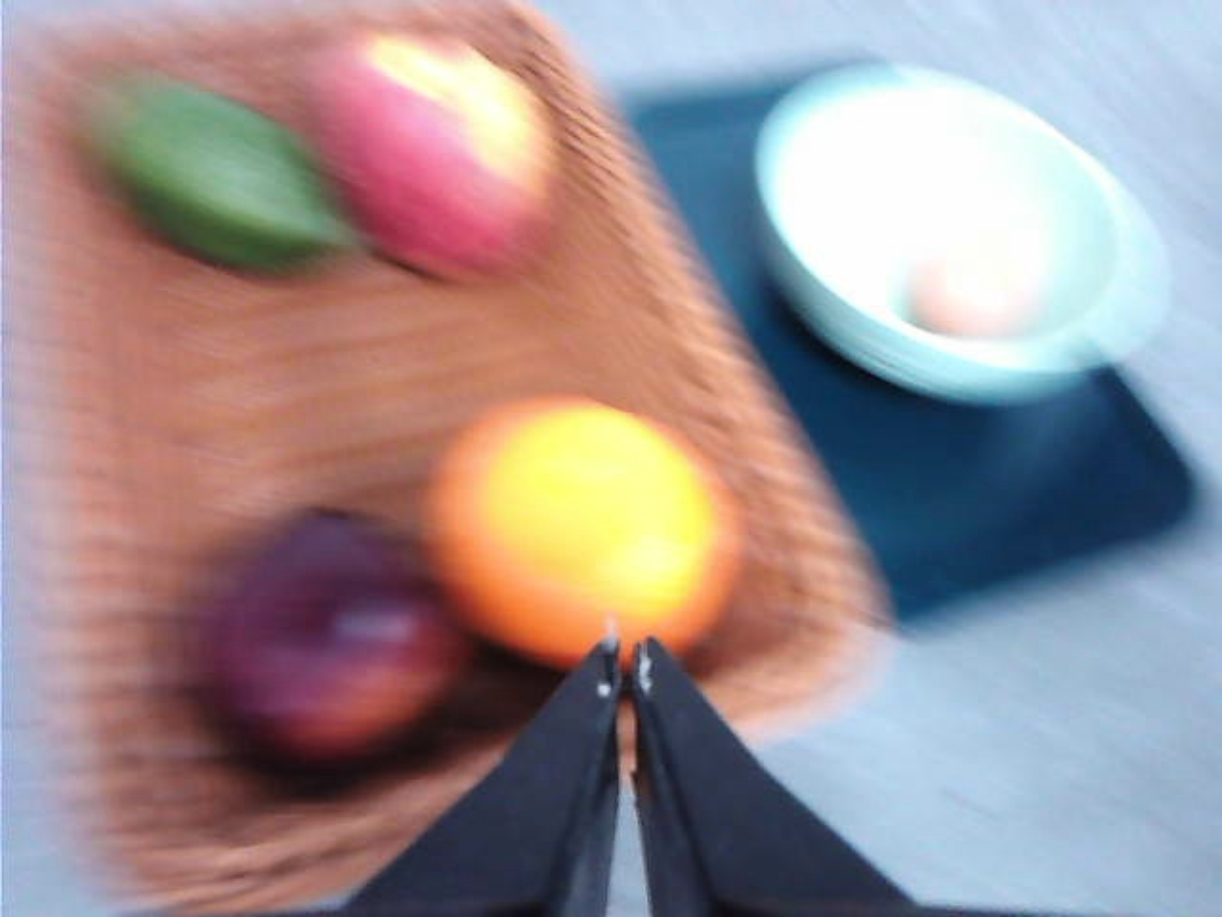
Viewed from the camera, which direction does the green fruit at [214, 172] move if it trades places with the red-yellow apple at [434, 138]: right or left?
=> right
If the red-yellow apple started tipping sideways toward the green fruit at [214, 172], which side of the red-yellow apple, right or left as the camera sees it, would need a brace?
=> left
